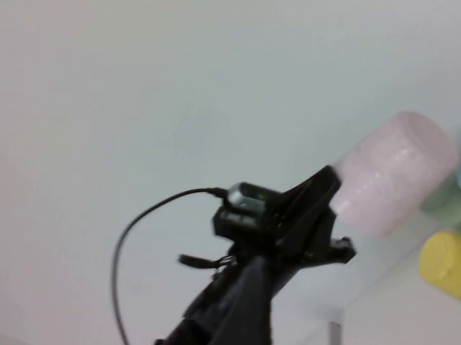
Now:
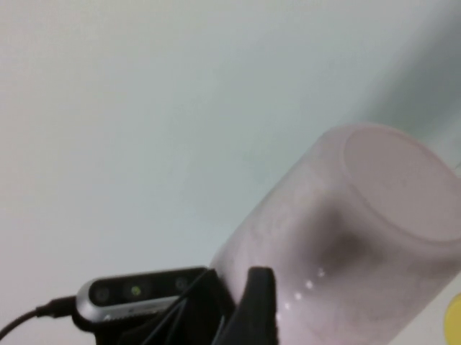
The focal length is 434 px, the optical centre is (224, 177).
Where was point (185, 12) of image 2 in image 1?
[262, 20]
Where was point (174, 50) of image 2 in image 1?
[250, 44]
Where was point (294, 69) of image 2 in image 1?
[326, 68]
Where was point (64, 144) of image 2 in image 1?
[167, 96]
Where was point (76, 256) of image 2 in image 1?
[151, 187]
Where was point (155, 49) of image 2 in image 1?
[239, 41]
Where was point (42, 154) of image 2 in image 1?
[152, 101]
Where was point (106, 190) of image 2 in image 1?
[184, 137]
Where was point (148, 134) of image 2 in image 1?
[221, 99]
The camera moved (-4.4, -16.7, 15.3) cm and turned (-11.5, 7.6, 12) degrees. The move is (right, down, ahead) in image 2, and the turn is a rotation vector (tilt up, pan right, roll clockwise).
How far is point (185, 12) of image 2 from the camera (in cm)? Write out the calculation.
In image 1: (262, 20)
Lens distortion: small
Without the rotation = (262, 20) rotated by (11.5, -7.6, -12) degrees = (159, -87)
Disparity in y = -87 - 12 = -99 px
Pixels from centre = -87 - 177 = -264 px
Depth = (focal length * move down - pixels from centre * move ahead) / disparity = (434 * (-16.7) - (-264) * 15.3) / (-99) = (-7247.8 - (-4039.2)) / (-99) = -3208.6 / (-99) = 32.4 cm
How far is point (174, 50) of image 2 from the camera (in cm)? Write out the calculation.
In image 1: (250, 44)
Lens distortion: small
Without the rotation = (250, 44) rotated by (11.5, -7.6, -12) degrees = (152, -56)
Disparity in y = -56 - 50 = -106 px
Pixels from centre = -56 - 177 = -233 px
Depth = (focal length * move down - pixels from centre * move ahead) / disparity = (434 * (-16.7) - (-233) * 15.3) / (-106) = (-7247.8 - (-3564.9)) / (-106) = -3682.9 / (-106) = 34.7 cm
